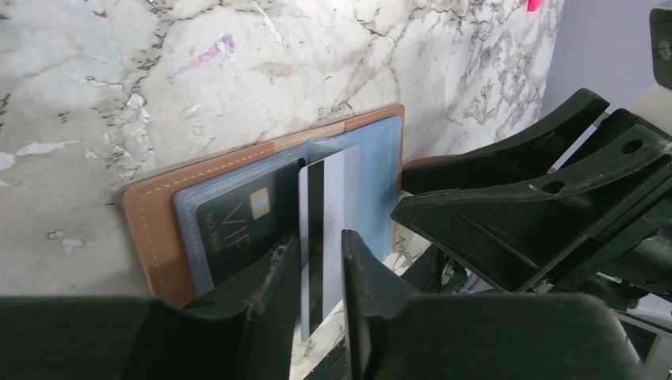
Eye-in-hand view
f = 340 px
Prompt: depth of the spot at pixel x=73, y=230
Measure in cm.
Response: 9.5 centimeters

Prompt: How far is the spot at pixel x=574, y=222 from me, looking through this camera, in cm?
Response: 16.6 centimeters

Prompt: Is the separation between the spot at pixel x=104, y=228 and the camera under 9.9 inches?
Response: yes

